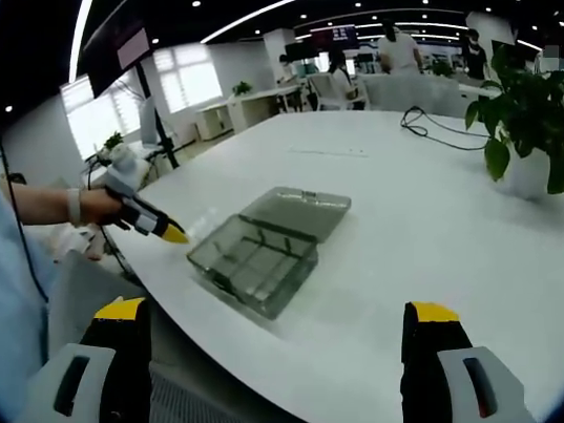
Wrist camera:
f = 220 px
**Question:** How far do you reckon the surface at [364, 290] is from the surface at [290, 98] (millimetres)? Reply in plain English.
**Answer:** Straight-line distance, the surface at [364, 290] to the surface at [290, 98]: 4368 millimetres.

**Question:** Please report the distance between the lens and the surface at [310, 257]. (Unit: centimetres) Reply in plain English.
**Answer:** Seen from the camera, the surface at [310, 257] lies at a depth of 27.6 centimetres.

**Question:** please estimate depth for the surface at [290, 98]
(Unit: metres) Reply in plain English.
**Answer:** The surface at [290, 98] appears at a camera distance of 3.955 metres.

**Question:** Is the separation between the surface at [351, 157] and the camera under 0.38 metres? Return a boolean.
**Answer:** False

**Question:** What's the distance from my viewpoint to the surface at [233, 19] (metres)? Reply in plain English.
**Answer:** The depth of the surface at [233, 19] is 3.599 metres.

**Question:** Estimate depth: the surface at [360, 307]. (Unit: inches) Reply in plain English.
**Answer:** The camera sees the surface at [360, 307] at a depth of 9.2 inches.

